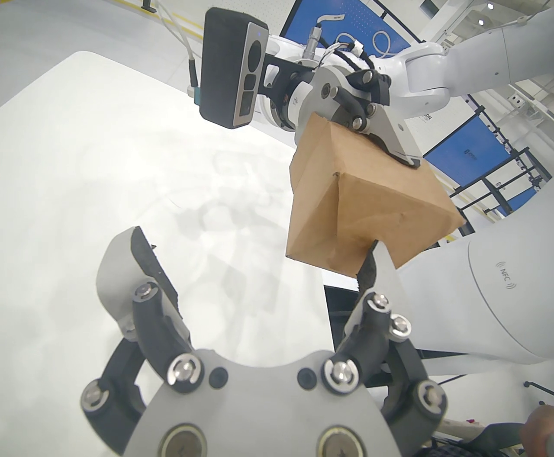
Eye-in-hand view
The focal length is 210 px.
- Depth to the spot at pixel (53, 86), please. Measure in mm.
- About 328 mm.
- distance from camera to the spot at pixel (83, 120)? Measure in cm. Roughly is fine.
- About 33 cm.
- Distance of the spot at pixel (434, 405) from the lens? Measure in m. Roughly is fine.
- About 0.06 m.
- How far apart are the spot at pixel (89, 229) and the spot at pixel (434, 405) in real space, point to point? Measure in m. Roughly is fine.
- About 0.35 m.
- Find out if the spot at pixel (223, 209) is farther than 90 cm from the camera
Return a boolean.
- False
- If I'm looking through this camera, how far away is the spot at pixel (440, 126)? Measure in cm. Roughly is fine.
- About 292 cm.
